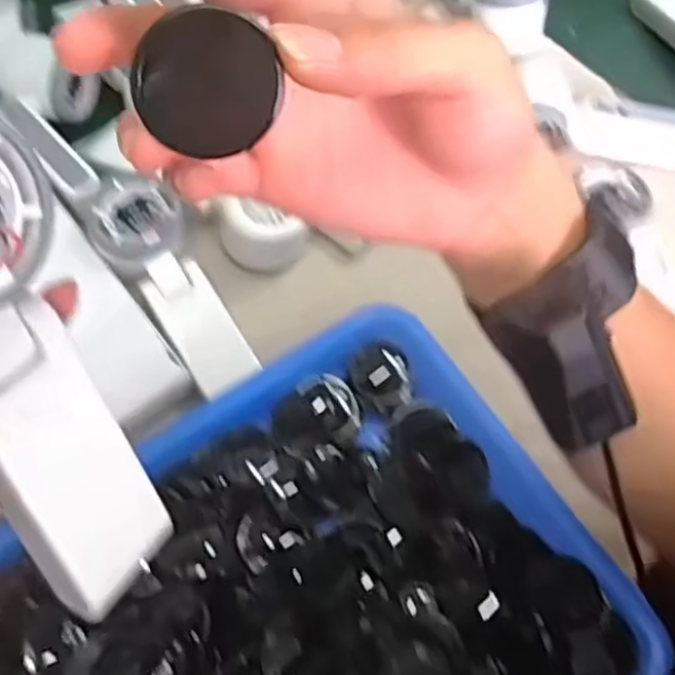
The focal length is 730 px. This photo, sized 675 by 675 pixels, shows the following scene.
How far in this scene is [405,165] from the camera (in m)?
0.241

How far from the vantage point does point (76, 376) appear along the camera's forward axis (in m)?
0.236

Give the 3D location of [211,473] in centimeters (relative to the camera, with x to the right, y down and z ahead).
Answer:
(-7.4, 7.5, 43.7)

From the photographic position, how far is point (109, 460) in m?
0.248

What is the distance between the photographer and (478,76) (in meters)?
0.204

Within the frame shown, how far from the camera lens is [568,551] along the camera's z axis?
42.9 cm

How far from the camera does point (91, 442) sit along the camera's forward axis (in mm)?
242

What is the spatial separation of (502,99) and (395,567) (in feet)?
0.911

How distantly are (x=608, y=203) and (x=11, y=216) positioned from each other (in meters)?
0.403

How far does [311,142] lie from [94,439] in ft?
0.392

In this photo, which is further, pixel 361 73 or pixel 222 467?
pixel 222 467

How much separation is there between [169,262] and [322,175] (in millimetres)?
246

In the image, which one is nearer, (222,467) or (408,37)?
(408,37)

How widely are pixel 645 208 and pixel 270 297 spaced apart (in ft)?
0.849

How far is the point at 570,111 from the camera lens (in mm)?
545

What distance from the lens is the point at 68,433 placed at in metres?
0.235

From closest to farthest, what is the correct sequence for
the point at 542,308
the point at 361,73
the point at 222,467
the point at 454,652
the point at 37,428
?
the point at 361,73 < the point at 37,428 < the point at 542,308 < the point at 454,652 < the point at 222,467

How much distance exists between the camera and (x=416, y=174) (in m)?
0.243

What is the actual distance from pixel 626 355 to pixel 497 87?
6.32 inches

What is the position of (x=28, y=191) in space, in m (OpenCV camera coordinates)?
(-0.089, -0.042, 0.204)

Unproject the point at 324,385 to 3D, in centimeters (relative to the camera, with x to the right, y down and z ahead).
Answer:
(-0.9, 2.7, 46.0)

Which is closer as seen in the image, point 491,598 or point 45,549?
point 45,549

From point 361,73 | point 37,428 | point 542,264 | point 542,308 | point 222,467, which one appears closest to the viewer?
point 361,73
